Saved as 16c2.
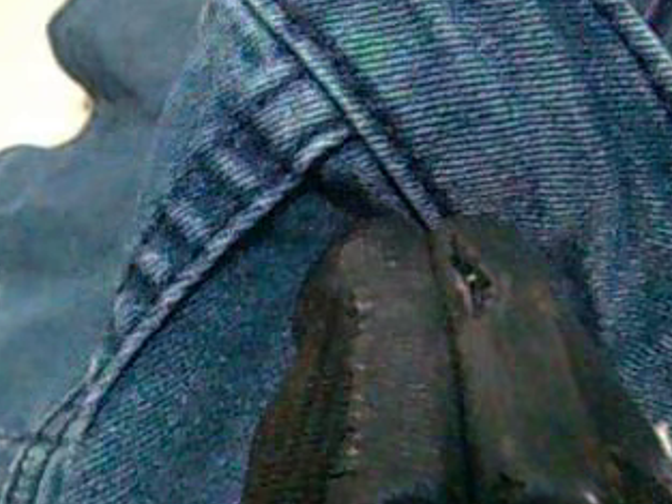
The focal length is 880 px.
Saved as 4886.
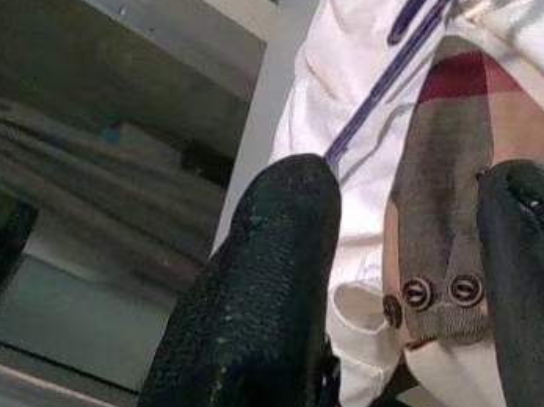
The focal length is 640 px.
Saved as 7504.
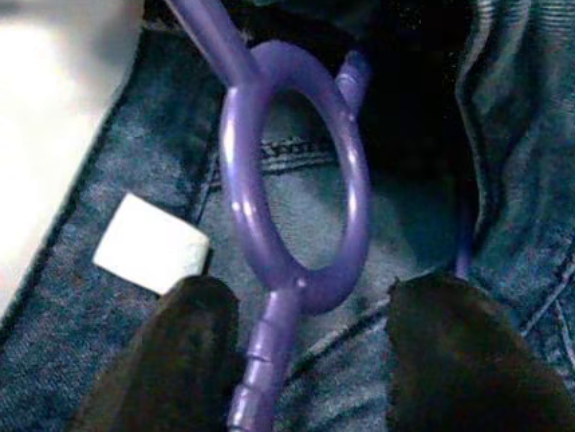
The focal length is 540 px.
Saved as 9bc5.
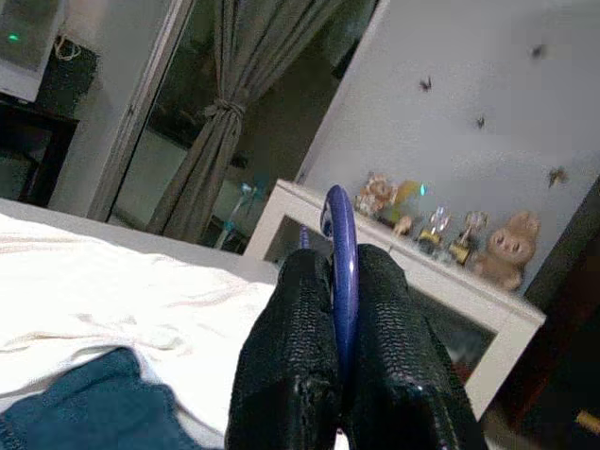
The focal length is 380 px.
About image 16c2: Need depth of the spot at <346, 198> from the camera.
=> 10.4 centimetres.
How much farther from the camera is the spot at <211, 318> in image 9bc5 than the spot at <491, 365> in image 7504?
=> 47.5 centimetres.
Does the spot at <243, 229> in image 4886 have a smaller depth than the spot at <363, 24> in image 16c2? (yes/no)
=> Yes.
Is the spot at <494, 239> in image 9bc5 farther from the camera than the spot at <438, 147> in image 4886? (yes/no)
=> Yes.
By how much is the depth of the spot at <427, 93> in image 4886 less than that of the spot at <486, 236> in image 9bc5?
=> 98.6 centimetres.
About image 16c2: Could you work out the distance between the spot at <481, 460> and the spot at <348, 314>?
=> 1.8 centimetres.
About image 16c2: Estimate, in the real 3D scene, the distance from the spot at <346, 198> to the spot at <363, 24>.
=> 2.0 centimetres.
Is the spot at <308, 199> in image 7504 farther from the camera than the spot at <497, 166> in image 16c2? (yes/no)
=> Yes.
